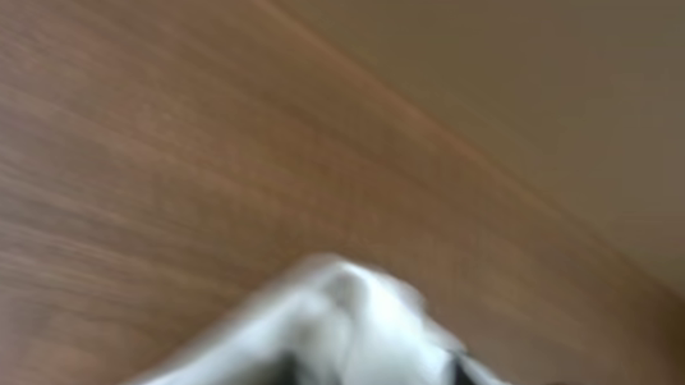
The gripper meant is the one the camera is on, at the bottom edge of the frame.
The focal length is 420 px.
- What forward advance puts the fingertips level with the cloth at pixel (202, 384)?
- 8.2 centimeters
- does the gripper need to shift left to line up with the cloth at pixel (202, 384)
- yes
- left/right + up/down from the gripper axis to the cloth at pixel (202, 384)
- 8.9 centimeters left, then 9.4 centimeters down
